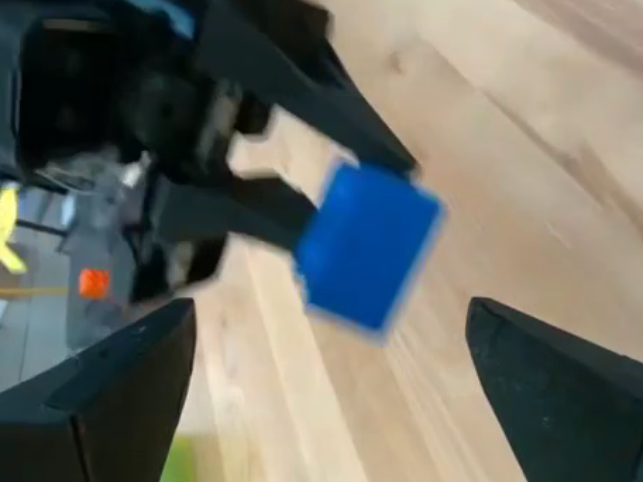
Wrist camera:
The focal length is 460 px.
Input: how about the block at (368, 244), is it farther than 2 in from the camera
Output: Yes.
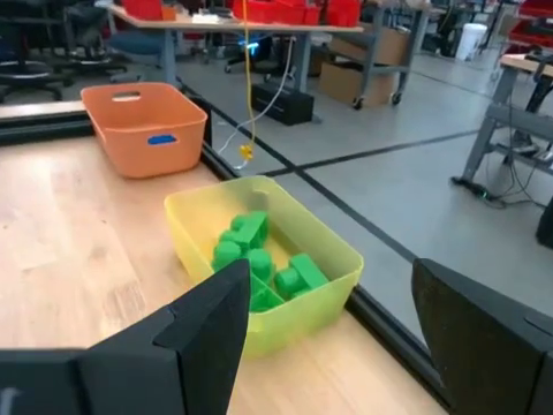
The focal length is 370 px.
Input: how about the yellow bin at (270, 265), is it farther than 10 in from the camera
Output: Yes.
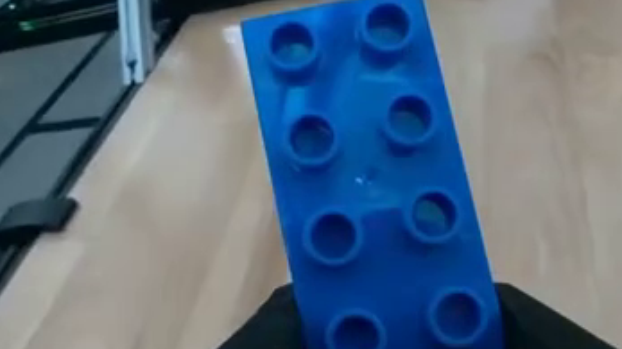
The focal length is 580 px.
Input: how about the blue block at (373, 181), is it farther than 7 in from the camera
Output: No.
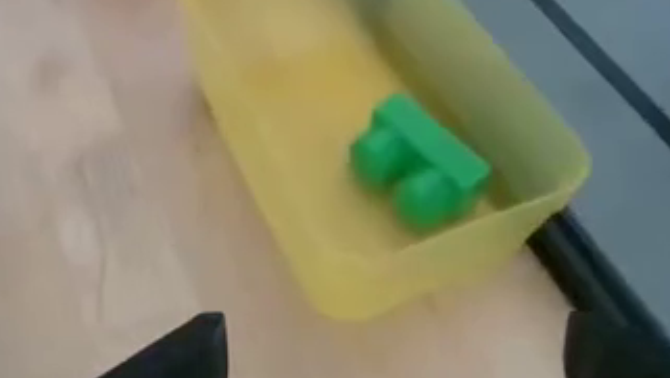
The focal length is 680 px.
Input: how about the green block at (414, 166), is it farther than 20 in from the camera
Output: No.
